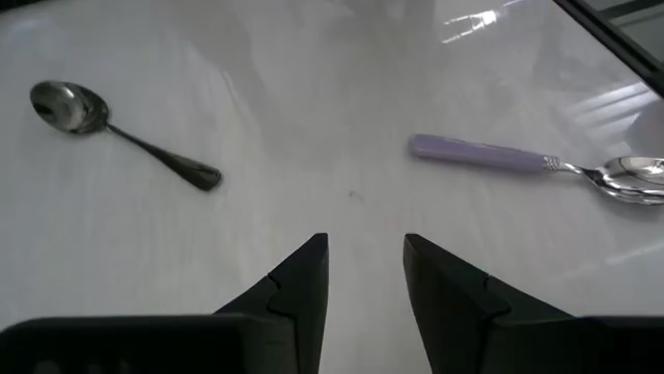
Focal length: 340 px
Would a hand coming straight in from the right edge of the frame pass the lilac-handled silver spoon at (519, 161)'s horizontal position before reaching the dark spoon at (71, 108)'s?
yes
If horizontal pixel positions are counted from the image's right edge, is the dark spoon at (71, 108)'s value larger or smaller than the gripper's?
larger
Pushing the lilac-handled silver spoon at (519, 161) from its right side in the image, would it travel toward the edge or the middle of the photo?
the middle
